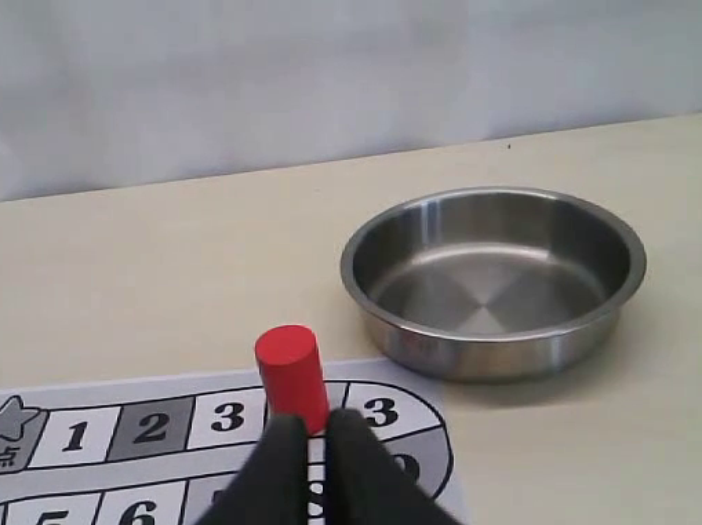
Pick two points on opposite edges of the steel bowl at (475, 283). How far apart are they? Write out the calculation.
Physical span ≈ 16.2 cm
Edges: (344, 284), (639, 284)
Span in pixels = 639 - 344 = 295 px
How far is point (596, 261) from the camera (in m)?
0.436
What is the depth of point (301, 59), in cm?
63.8
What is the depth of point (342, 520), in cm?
8.9
